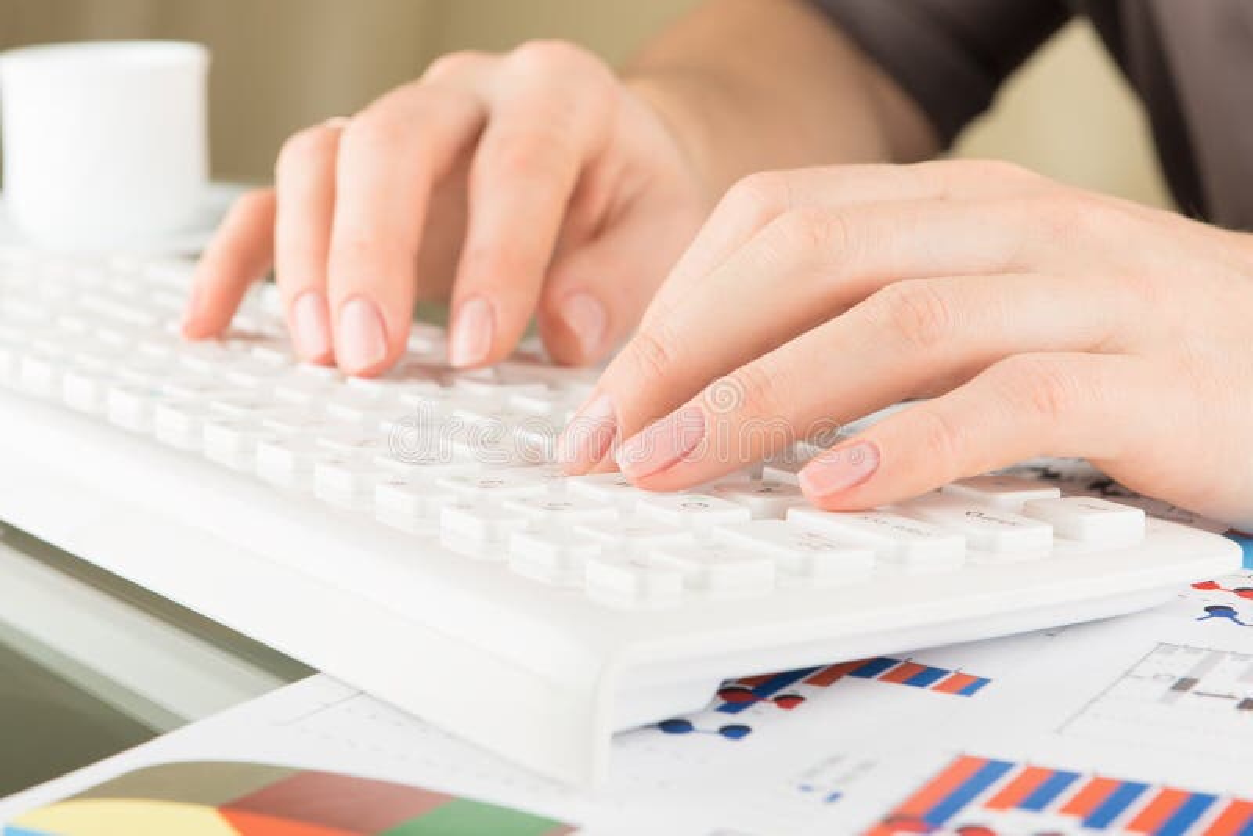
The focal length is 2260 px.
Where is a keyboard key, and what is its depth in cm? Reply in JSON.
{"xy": [888, 536], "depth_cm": 31.3}
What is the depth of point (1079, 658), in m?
0.321
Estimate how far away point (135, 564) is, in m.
0.335
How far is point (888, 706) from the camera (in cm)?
30.2
